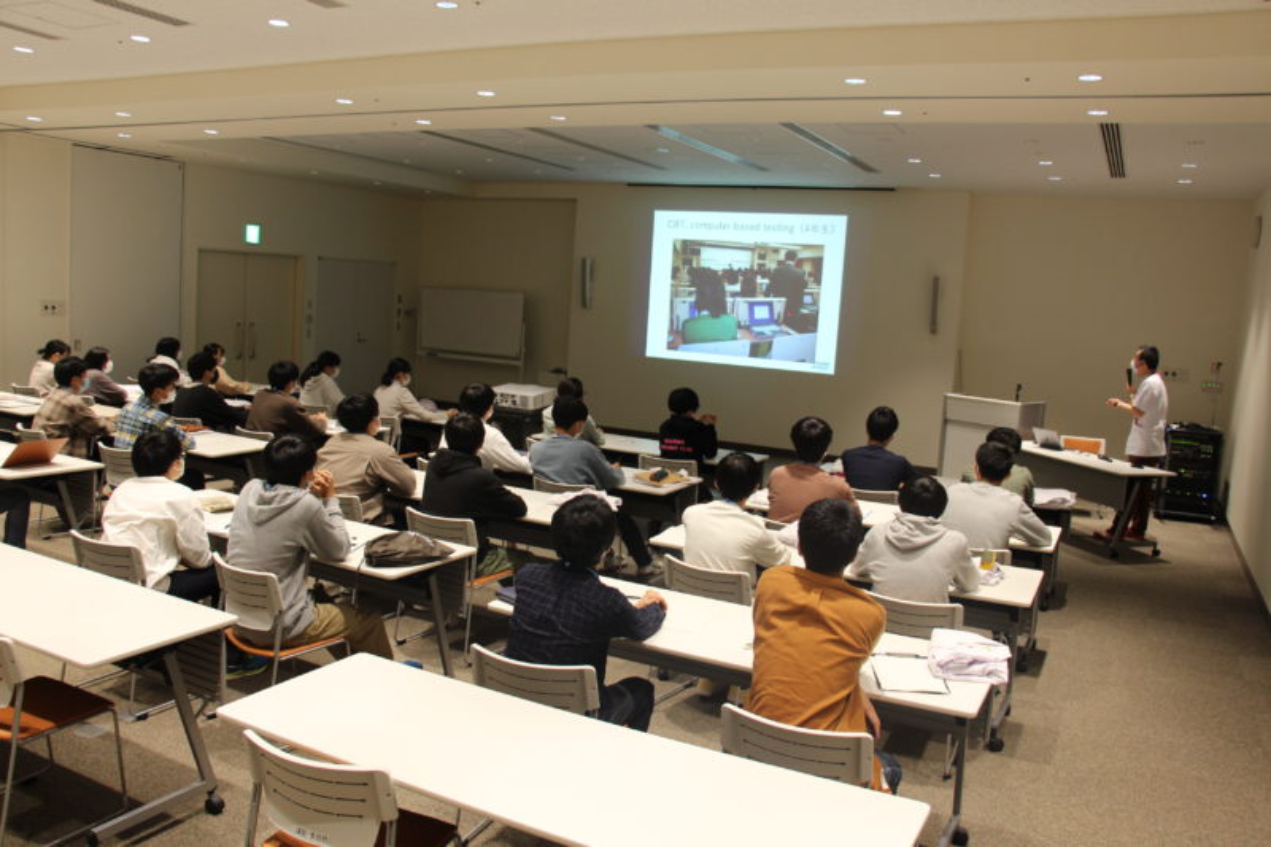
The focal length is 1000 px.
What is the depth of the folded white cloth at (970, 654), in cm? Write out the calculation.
Opposite edges: (929, 649), (1010, 659)
Real span ≈ 26.3 cm
Span in pixels = √((1010 - 929)² + (659 - 649)²) = 82 px
Depth = focal length × real span / span in pixels = 1000 × 26.3 / 82 = 320.7 cm
